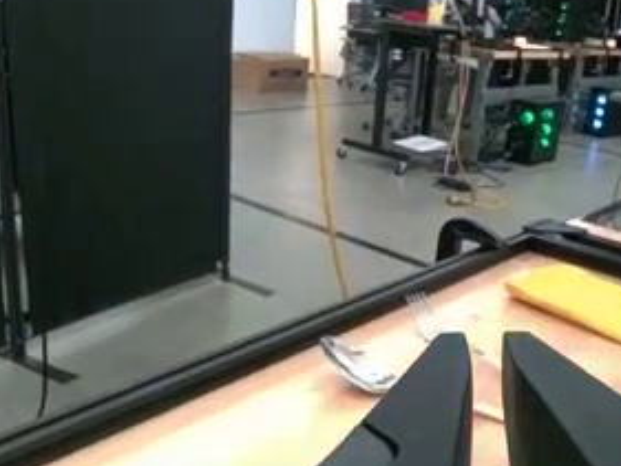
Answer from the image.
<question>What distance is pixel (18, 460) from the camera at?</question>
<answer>~42.5 cm</answer>
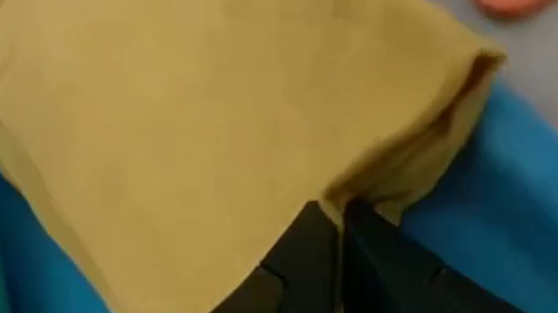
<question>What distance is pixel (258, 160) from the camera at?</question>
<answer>~12.9 cm</answer>
